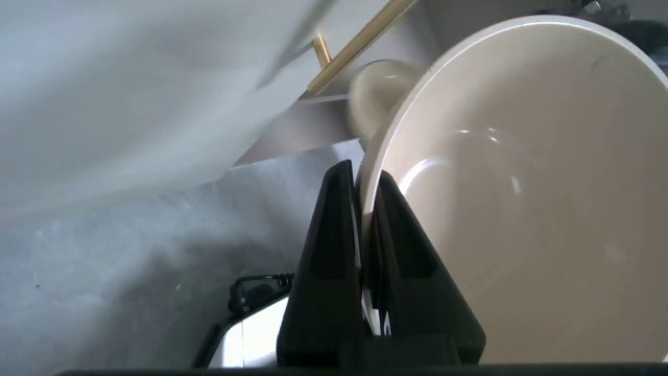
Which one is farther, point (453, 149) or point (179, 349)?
point (179, 349)

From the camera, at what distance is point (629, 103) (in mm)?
134

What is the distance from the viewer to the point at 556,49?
0.422 ft

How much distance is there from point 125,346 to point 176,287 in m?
0.128

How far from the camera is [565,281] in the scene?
15.9 cm

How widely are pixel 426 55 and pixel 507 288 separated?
1.697 ft

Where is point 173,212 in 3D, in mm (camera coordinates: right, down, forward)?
(-323, 42, 692)

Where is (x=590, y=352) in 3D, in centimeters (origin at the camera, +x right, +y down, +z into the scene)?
(11.0, 6.9, 14.4)

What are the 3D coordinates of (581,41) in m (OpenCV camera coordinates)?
(0.092, -0.055, 0.124)

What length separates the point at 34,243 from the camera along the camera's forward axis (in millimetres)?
563

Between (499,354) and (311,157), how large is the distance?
78.2 cm

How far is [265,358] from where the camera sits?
530mm

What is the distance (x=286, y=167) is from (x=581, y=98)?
0.747 metres

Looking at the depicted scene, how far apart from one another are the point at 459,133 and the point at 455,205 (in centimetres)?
3.6

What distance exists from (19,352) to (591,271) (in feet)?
2.480

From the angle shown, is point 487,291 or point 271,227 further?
point 271,227

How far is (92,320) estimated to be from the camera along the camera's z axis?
593 millimetres

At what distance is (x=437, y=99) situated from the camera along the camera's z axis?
0.467ft

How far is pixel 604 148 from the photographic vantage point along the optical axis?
14.9 cm

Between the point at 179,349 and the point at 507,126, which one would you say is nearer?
the point at 507,126

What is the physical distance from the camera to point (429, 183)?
0.169 meters
